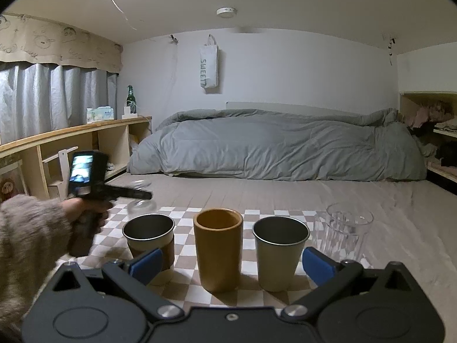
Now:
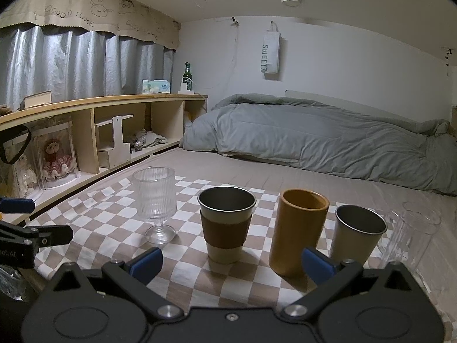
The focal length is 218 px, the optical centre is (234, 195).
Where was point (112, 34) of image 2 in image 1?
[55, 65]
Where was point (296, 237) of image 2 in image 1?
[214, 256]
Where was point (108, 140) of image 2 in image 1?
[57, 174]
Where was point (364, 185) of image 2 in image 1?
[312, 185]
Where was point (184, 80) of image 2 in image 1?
[128, 104]
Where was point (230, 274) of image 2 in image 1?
[163, 295]
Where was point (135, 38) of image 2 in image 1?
[77, 66]
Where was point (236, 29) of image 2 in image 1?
[175, 46]
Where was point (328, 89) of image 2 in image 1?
[268, 95]
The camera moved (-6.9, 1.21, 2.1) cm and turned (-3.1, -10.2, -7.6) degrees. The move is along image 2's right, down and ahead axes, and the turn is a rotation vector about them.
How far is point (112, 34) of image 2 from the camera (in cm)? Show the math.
Match in image 1: (55, 65)
Lens distortion: too large to triangulate
Depth by eye ≈ 81.9 cm
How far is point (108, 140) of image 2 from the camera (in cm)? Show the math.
Match in image 1: (57, 174)
Lens distortion: too large to triangulate
Depth by eye ≈ 82.7 cm
